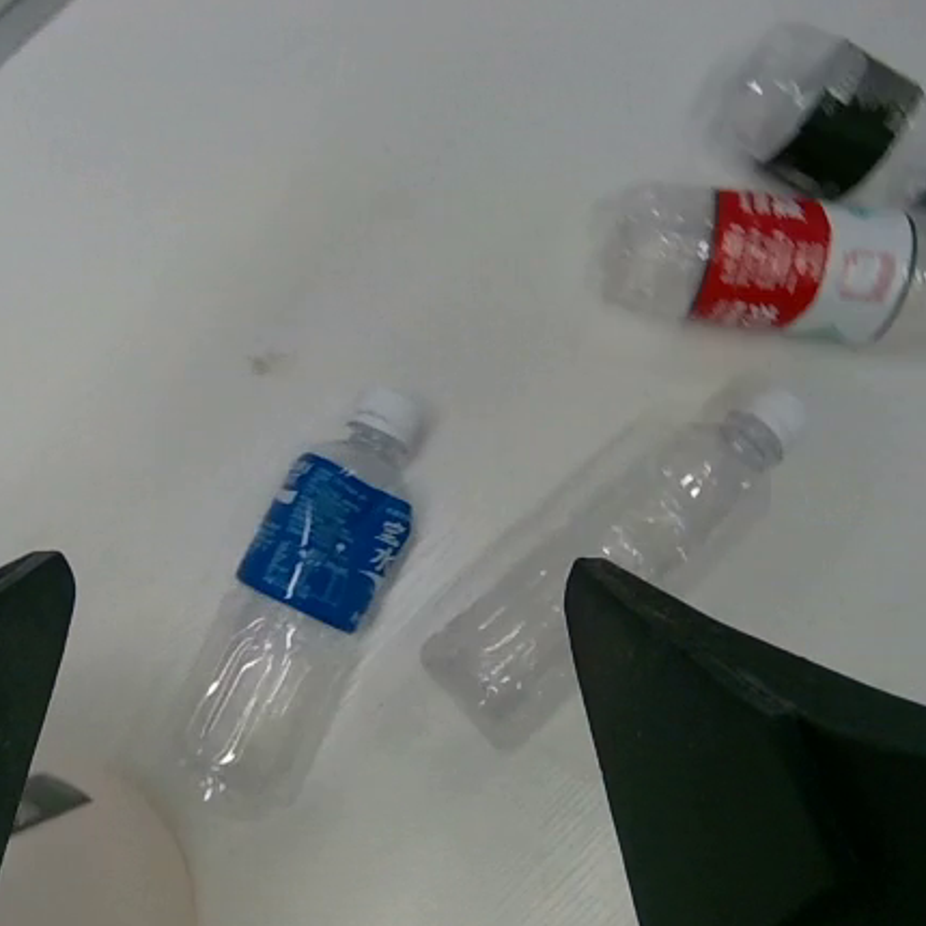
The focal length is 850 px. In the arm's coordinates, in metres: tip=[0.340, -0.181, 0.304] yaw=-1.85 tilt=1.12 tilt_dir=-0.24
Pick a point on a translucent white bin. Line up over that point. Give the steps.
Translucent white bin: at (91, 901)
Spot straight below the gripper: (385, 646)
Offset right in the image ~ -0.141 m
Offset up in the image ~ -0.123 m
Image right, in the arm's axes = (cos(yaw), sin(yaw)) = (cos(-1.85), sin(-1.85)) = (-0.276, -0.961)
Image up, in the arm's axes = (-sin(yaw), cos(yaw)) = (0.961, -0.276)
Move = offset right * image right + offset up * image up = -0.141 * (-0.276, -0.961) + (-0.123) * (0.961, -0.276) = (-0.079, 0.169) m
New position = tip + move = (0.340, -0.181) + (-0.079, 0.169) = (0.261, -0.012) m
Length of the move = sqrt((-0.079)**2 + 0.169**2) = 0.187 m
Lined up already (within 0.02 m)? 0.187 >= 0.02, so no
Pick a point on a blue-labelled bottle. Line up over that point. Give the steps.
Blue-labelled bottle: at (326, 563)
Spot straight below the gripper: (385, 646)
Offset right in the image ~ -0.023 m
Offset up in the image ~ 0.034 m
Image right, in the arm's axes = (cos(yaw), sin(yaw)) = (cos(-1.85), sin(-1.85)) = (-0.276, -0.961)
Image up, in the arm's axes = (-sin(yaw), cos(yaw)) = (0.961, -0.276)
Move = offset right * image right + offset up * image up = -0.023 * (-0.276, -0.961) + 0.034 * (0.961, -0.276) = (0.039, 0.013) m
New position = tip + move = (0.340, -0.181) + (0.039, 0.013) = (0.379, -0.168) m
Length of the move = sqrt(0.039**2 + 0.013**2) = 0.041 m
Lined up already (within 0.02 m)? 0.041 >= 0.02, so no
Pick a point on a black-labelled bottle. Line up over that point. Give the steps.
Black-labelled bottle: at (840, 130)
Spot straight below the gripper: (385, 646)
Offset right in the image ~ 0.221 m
Offset up in the image ~ 0.237 m
Image right, in the arm's axes = (cos(yaw), sin(yaw)) = (cos(-1.85), sin(-1.85)) = (-0.276, -0.961)
Image up, in the arm's axes = (-sin(yaw), cos(yaw)) = (0.961, -0.276)
Move = offset right * image right + offset up * image up = 0.221 * (-0.276, -0.961) + 0.237 * (0.961, -0.276) = (0.167, -0.278) m
New position = tip + move = (0.340, -0.181) + (0.167, -0.278) = (0.507, -0.459) m
Length of the move = sqrt(0.167**2 + (-0.278)**2) = 0.324 m
Lined up already (within 0.02 m)? 0.324 >= 0.02, so no
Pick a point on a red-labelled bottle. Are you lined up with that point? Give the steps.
Red-labelled bottle: at (804, 268)
Spot straight below the gripper: (385, 646)
Offset right in the image ~ 0.196 m
Offset up in the image ~ 0.166 m
Image right, in the arm's axes = (cos(yaw), sin(yaw)) = (cos(-1.85), sin(-1.85)) = (-0.276, -0.961)
Image up, in the arm's axes = (-sin(yaw), cos(yaw)) = (0.961, -0.276)
Move = offset right * image right + offset up * image up = 0.196 * (-0.276, -0.961) + 0.166 * (0.961, -0.276) = (0.105, -0.234) m
New position = tip + move = (0.340, -0.181) + (0.105, -0.234) = (0.445, -0.415) m
Length of the move = sqrt(0.105**2 + (-0.234)**2) = 0.256 m
Lined up (within 0.02 m)? 0.256 >= 0.02, so no
